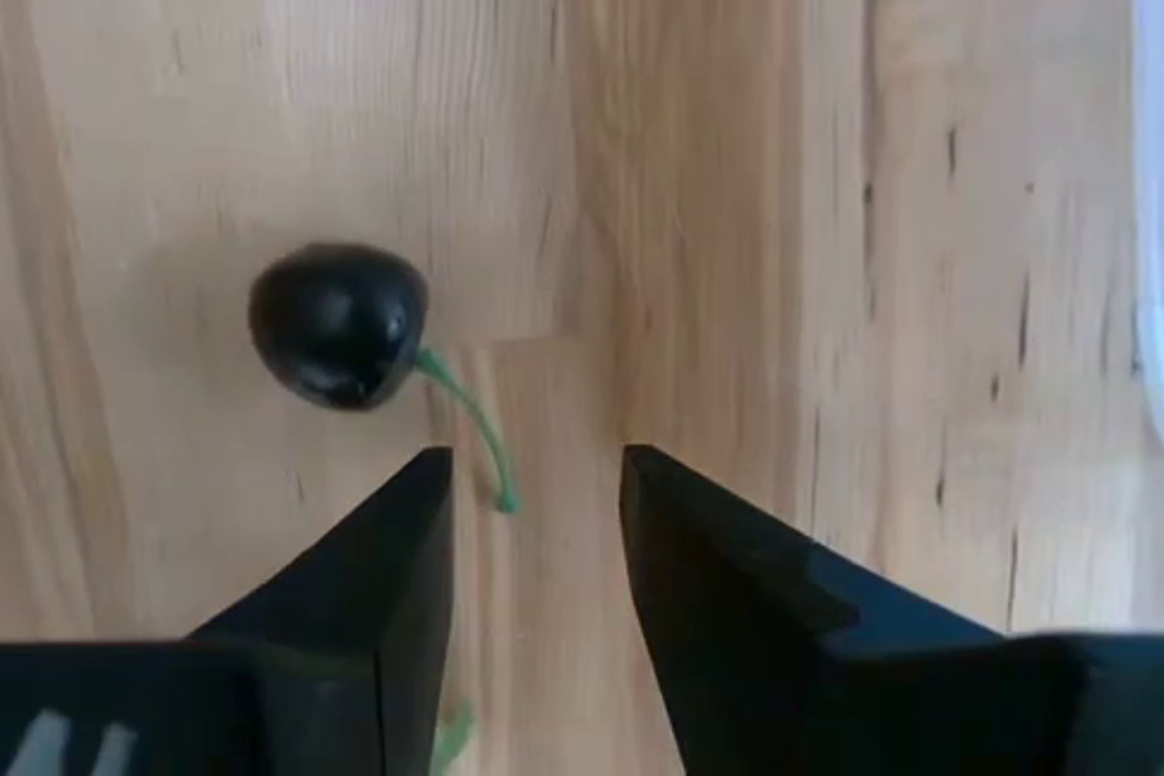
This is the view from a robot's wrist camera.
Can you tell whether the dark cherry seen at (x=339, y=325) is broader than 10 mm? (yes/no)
Yes
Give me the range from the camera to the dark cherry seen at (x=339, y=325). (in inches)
~4.3 in
